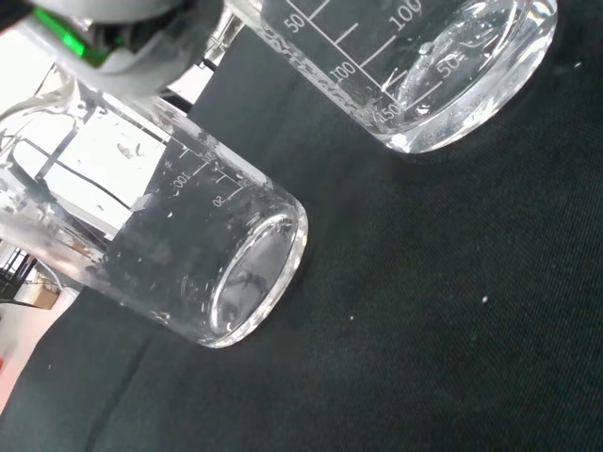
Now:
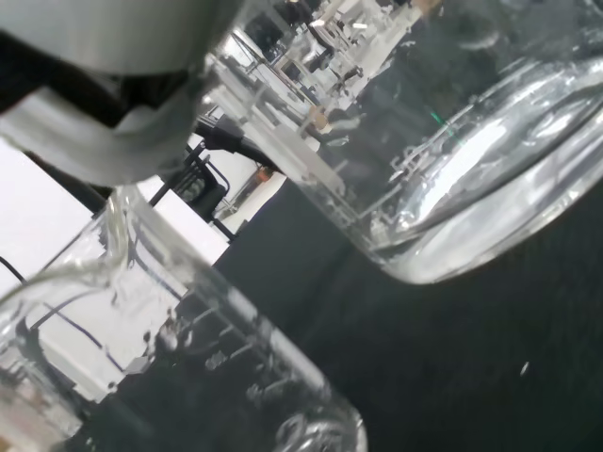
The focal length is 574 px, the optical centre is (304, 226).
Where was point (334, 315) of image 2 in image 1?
[294, 136]
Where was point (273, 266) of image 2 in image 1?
[246, 100]
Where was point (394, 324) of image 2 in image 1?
[339, 135]
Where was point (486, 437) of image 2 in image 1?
[394, 208]
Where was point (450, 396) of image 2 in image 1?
[374, 184]
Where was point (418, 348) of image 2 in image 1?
[355, 152]
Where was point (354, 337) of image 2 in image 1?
[310, 152]
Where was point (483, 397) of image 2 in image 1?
[396, 181]
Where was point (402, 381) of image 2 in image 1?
[342, 180]
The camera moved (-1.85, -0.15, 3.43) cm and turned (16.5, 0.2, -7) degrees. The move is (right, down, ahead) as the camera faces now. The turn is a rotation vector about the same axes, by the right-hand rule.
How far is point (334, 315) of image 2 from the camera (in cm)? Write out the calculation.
Match in image 1: (294, 136)
Lens distortion: small
With the camera's turn undone = (294, 136) rotated by (-16.5, -0.2, 7) degrees = (293, 301)
Parallax in x = 293 − 334 = -41 px
Pixels from centre = 293 − 304 = -11 px
Depth = (focal length × move right − pixels from centre × move ahead) ÷ parallax = (574 × (-1.85) − (-11) × 3.43) ÷ (-41) = (-1061.9 − (-37.73)) ÷ (-41) = -1024.17 ÷ (-41) = 25.0 cm
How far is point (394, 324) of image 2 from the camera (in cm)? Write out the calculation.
Match in image 1: (339, 135)
Lens distortion: small
With the camera's turn undone = (339, 135) rotated by (-16.5, -0.2, 7) degrees = (338, 306)
Parallax in x = 338 − 394 = -56 px
Pixels from centre = 338 − 304 = 34 px
Depth = (focal length × move right − pixels from centre × move ahead) ÷ parallax = (574 × (-1.85) − 34 × 3.43) ÷ (-56) = (-1061.9 − 116.62) ÷ (-56) = -1178.52 ÷ (-56) = 21.0 cm
